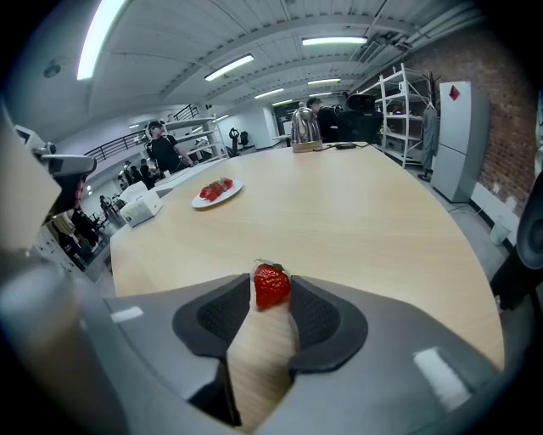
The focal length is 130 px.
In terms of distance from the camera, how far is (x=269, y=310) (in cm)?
9.5

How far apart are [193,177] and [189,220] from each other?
0.588 meters

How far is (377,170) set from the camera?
0.893ft

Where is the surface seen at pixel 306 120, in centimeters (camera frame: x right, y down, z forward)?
(15.7, -42.2, 50.0)

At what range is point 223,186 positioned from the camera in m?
0.343

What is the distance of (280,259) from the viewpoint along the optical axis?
13.8 centimetres

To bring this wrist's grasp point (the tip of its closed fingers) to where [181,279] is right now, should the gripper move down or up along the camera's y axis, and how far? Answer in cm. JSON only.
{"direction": "down", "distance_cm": 3.4}

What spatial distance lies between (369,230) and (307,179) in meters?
0.196

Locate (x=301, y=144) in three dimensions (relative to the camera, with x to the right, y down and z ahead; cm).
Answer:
(14.0, -32.8, 56.1)

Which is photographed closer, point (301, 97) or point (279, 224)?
point (279, 224)

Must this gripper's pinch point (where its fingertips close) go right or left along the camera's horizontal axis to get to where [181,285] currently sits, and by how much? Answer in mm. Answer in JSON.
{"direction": "left", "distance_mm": 108}

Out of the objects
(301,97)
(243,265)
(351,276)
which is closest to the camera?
(351,276)

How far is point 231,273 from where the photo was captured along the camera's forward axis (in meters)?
0.135

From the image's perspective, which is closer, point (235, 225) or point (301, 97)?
point (235, 225)

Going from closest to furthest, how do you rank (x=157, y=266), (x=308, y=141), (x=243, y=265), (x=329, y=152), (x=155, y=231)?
(x=243, y=265) → (x=157, y=266) → (x=155, y=231) → (x=329, y=152) → (x=308, y=141)

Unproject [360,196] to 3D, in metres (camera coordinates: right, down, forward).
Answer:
(0.155, -0.028, 0.200)

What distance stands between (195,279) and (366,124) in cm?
145.4

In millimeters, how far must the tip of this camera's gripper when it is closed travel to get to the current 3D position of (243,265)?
44

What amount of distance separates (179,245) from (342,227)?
0.865 ft

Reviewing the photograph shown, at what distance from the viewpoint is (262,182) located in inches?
13.91

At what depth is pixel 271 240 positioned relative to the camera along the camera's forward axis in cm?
16.5

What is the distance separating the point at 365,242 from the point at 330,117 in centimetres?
167.5

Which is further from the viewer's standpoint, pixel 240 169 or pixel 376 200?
pixel 240 169

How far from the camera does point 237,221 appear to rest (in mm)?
220

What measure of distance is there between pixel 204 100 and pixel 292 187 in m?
5.305

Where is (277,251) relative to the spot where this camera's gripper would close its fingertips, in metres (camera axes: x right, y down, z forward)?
(0.014, -0.007, 0.042)

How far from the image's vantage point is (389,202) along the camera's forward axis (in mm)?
167
